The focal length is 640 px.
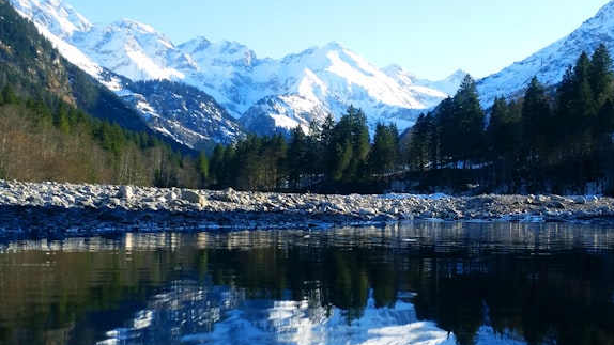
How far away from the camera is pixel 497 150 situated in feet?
255

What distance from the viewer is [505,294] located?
1118cm

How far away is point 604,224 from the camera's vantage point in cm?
3696

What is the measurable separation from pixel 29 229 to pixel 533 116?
59065mm

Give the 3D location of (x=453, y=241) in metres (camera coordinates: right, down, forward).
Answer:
(5.63, 2.69, 24.53)

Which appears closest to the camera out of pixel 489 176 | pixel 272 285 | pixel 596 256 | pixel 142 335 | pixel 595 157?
pixel 142 335

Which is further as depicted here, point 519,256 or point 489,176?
point 489,176

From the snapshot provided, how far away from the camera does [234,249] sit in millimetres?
20419

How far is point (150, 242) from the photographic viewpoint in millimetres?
22402

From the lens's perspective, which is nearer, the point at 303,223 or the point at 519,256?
the point at 519,256

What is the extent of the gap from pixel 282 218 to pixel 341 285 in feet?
87.2

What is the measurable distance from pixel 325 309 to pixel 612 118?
62.2 m

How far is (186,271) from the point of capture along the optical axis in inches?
560

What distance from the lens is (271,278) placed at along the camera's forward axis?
13453 millimetres

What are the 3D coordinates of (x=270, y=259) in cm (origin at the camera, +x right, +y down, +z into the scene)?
(-102, 240, 1755)

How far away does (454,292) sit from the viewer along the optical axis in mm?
11580

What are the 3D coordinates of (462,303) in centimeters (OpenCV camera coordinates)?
(253, 214, 1028)

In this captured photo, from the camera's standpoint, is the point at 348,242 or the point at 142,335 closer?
the point at 142,335

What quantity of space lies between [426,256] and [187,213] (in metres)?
20.0

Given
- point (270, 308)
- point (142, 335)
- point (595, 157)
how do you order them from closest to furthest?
point (142, 335)
point (270, 308)
point (595, 157)

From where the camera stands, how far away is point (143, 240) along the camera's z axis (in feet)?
76.8

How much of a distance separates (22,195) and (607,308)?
102 feet

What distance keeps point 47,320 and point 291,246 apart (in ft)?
45.8
